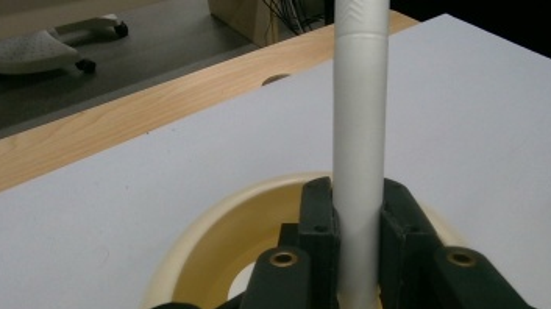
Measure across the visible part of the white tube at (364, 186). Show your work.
Actual size ≈ 1.3 cm
Endpoints: (333, 186), (383, 187)
Size in the image = sqrt((383 - 333)^2 + (187 - 186)^2) = 50 px
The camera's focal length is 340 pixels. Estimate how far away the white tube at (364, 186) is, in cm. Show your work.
Distance from the camera = focal length * actual size / size in the image = 340 * 1.3 / 50 = 8.8 cm
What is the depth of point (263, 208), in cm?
11.2
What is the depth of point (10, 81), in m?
1.397
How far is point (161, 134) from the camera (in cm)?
27.4
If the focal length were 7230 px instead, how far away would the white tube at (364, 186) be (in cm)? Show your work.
Distance from the camera = focal length * actual size / size in the image = 7230 * 1.3 / 50 = 188.0 cm
